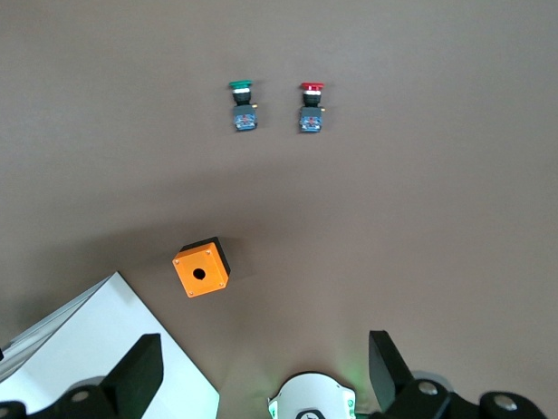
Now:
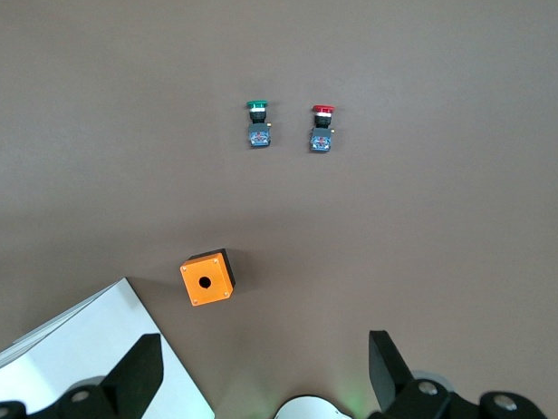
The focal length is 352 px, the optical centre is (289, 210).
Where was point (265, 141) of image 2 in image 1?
[252, 124]
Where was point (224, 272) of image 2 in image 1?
[218, 262]
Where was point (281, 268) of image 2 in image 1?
[276, 253]
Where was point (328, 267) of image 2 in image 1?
[323, 250]
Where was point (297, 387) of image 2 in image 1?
[299, 364]
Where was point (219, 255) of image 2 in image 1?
[212, 245]
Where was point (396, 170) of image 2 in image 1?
[390, 148]
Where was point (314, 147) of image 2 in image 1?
[304, 128]
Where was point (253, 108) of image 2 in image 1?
[236, 89]
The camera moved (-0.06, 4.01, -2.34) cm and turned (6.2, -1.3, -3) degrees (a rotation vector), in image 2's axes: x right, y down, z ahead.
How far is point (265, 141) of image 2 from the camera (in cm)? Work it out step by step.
Match in image 1: (252, 124)
Lens distortion: small
Without the rotation = (252, 124) rotated by (-6.2, 1.3, 3) degrees = (264, 162)
Parallax in y = 162 − 141 = 21 px
Pixels from centre = 162 − 210 = -48 px
Depth = (focal length × move down − pixels from centre × move ahead) / parallax = (352 × 4.01 − (-48) × (-2.34)) / 21 = (1411.52 − 112.32) / 21 = 1299.2 / 21 = 61.9 cm
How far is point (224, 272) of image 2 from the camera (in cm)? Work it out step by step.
Match in image 1: (218, 262)
Lens distortion: small
Without the rotation = (218, 262) rotated by (-6.2, 1.3, 3) degrees = (221, 298)
Parallax in y = 298 − 272 = 26 px
Pixels from centre = 298 − 210 = 88 px
Depth = (focal length × move down − pixels from centre × move ahead) / parallax = (352 × 4.01 − 88 × (-2.34)) / 26 = (1411.52 − (-205.92)) / 26 = 1617.44 / 26 = 62.2 cm
